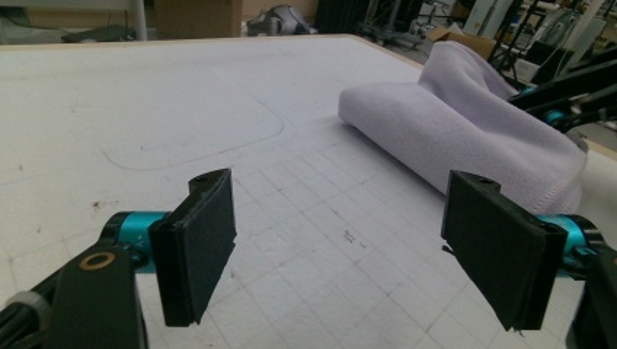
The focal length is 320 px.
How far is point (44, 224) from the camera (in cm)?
16.0
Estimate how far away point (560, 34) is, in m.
2.74
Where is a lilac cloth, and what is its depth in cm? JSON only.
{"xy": [444, 122], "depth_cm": 24.4}
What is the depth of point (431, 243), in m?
0.20
